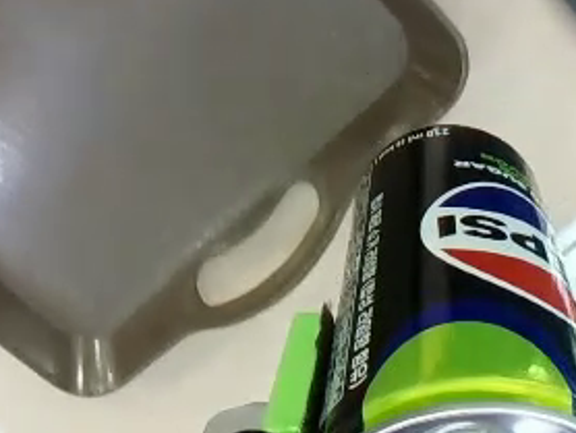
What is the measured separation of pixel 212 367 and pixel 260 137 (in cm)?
14.9

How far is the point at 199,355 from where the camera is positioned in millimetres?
427

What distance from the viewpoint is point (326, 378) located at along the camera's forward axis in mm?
134

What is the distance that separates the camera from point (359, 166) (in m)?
0.348

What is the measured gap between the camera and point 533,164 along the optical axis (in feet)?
1.196

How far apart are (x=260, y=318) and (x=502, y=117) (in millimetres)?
170

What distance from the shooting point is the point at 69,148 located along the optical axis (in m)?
0.360

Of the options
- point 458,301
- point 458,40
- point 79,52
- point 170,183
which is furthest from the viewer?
point 170,183

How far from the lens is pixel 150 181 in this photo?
36.9 centimetres

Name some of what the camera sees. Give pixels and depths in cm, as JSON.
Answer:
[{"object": "can", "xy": [454, 297], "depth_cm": 12.4}]

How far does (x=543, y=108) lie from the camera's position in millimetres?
349

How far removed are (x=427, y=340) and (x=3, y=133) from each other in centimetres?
29.8

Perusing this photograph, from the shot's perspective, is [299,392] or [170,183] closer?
[299,392]

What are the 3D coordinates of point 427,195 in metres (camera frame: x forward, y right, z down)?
(0.159, 0.030, -0.004)

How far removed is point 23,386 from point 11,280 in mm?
83

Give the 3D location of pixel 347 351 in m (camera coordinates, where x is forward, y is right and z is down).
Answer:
(0.129, 0.010, 0.023)

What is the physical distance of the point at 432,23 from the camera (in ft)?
1.033
